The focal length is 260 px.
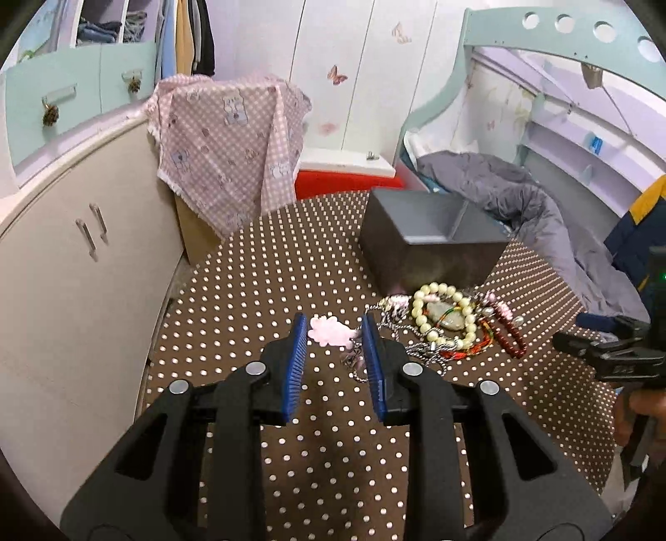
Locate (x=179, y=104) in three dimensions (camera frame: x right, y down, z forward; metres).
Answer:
(-0.534, -0.527, 0.652)

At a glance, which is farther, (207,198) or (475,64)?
(475,64)

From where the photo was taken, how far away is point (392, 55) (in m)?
1.186

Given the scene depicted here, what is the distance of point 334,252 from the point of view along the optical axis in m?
0.278

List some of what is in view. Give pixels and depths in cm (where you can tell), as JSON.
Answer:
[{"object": "pink charm", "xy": [328, 330], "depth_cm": 12.9}, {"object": "brown dotted table", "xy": [266, 291], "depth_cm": 22.3}, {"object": "white lid", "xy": [340, 160], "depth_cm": 140.8}, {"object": "pink checked cloth", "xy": [233, 145], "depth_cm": 78.9}, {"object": "grey divided box", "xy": [433, 237], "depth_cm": 20.8}, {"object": "beige cabinet", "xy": [70, 266]}]

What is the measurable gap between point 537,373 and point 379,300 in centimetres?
19.1

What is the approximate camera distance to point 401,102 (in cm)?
140.6

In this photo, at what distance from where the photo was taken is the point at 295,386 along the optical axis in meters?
0.075

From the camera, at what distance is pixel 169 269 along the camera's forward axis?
944mm

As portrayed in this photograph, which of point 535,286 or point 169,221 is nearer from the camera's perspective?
point 535,286

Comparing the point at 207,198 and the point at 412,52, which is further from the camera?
the point at 412,52

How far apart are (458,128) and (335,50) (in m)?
1.007

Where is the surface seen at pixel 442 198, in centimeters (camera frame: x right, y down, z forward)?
(12.6, -6.9, 27.7)

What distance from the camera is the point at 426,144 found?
148.8 centimetres

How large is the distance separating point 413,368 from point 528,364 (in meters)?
0.222

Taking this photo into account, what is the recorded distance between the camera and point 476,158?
1353mm

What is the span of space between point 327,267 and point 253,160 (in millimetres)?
723

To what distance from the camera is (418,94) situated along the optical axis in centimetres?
136.8
